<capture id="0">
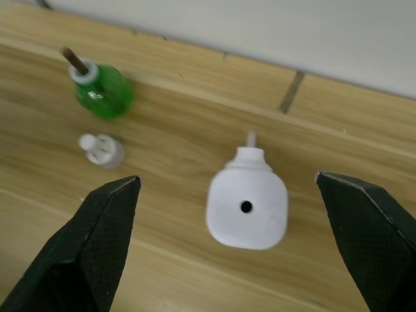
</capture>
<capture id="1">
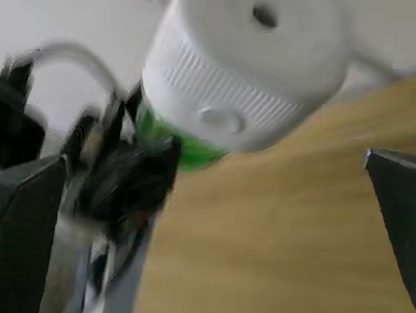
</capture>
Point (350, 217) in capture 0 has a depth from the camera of 7.9 cm.
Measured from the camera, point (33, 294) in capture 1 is 8.0 cm away.
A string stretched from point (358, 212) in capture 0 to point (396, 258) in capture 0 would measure 1.6 cm.
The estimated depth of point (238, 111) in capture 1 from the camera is 11.7 cm.
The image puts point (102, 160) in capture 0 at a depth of 21.6 cm.
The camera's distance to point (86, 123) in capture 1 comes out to 22.3 cm.
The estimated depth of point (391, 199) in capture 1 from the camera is 9.7 cm.
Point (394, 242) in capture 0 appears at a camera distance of 6.0 cm.
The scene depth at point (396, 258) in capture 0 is 6.0 cm.
